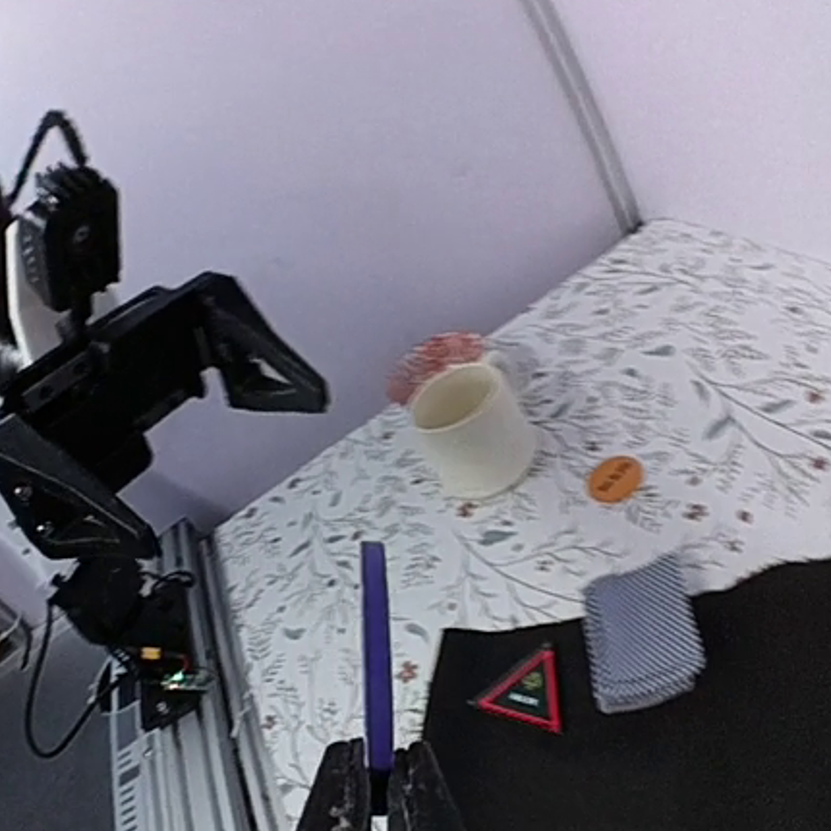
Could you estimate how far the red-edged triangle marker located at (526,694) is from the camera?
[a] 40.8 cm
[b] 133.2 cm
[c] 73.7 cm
a
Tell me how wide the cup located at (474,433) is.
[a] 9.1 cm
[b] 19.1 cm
a
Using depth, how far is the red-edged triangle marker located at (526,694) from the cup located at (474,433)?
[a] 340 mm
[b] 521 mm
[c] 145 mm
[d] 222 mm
d
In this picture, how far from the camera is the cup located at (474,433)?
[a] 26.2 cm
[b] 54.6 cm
b
